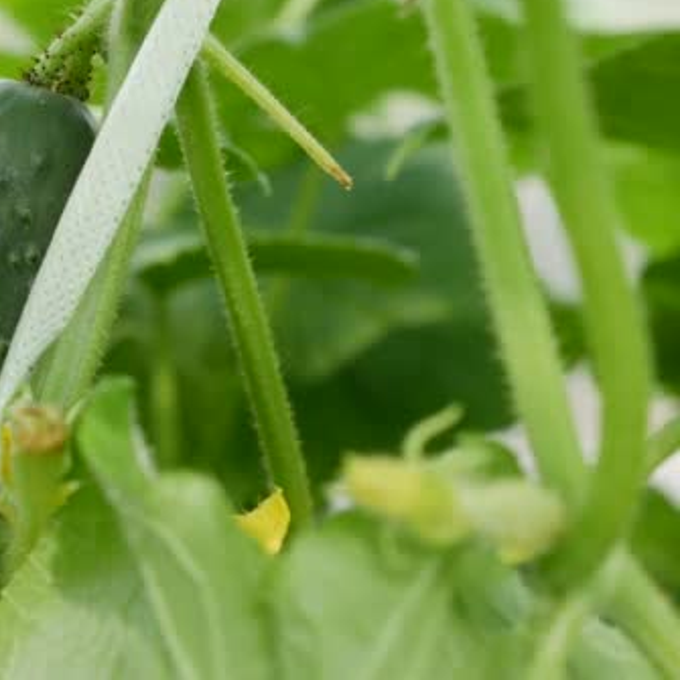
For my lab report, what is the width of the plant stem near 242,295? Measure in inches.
Close to 0.3 in.
